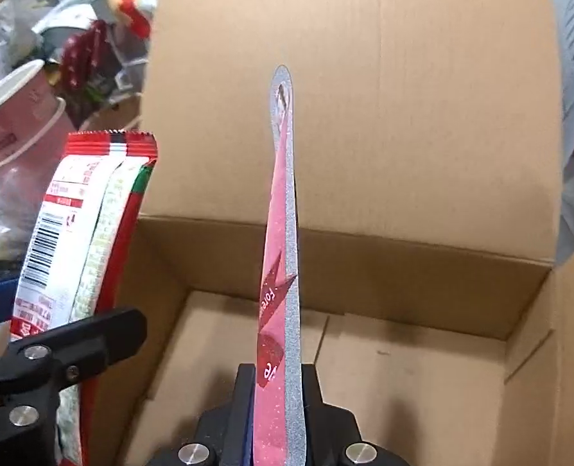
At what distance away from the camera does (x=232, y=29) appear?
195 millimetres

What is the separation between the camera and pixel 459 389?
20.2 cm

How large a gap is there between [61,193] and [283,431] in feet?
0.414

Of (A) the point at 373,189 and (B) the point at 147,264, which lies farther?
(B) the point at 147,264

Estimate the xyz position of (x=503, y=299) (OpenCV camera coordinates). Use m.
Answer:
(0.112, 0.032, 0.180)

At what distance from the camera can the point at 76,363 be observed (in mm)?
99

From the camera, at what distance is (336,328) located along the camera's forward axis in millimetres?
243

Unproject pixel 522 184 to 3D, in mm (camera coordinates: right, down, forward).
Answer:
(103, -23, 151)

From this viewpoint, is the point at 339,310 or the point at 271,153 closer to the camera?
the point at 271,153

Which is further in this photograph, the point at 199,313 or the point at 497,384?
the point at 199,313

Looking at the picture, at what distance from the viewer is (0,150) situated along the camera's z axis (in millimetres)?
245

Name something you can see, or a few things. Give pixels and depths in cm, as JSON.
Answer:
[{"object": "packet", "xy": [79, 230], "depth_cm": 13.0}, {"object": "box floor", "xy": [413, 379], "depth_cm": 21.2}, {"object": "flat pink snack pouch", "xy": [282, 282], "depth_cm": 7.9}]

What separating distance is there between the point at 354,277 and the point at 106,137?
0.462 ft

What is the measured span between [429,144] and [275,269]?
115 mm

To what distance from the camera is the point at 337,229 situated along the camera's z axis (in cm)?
18.5

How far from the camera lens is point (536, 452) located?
119 millimetres

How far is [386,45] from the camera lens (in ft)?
0.548

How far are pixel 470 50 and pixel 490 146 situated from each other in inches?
1.80
